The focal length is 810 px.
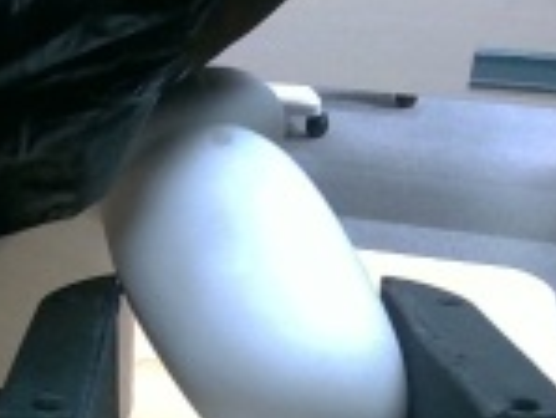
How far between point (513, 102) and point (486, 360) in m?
1.393

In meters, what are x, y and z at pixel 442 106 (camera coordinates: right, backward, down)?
(0.417, -2.216, -0.260)

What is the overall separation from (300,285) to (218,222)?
0.012 meters

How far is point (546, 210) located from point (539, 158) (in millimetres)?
261

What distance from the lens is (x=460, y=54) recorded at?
4.571 feet

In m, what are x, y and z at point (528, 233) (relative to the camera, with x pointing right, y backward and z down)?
(0.482, -1.661, 0.052)

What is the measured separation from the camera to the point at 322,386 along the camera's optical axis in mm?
85

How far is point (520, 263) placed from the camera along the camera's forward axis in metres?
1.557

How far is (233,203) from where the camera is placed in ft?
0.304

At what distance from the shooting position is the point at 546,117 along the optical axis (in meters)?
2.173

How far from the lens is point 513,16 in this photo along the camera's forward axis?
4.430 feet

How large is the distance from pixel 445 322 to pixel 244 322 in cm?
2.2

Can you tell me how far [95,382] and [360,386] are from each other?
28 millimetres

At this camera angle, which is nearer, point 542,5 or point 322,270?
point 322,270

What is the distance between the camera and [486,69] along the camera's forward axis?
1.397m

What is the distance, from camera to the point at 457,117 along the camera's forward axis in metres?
2.152

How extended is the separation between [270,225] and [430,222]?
161.7 centimetres

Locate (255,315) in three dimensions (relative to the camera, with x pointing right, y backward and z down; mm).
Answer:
(-3, -86, 11)

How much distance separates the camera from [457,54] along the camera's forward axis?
4.579 ft
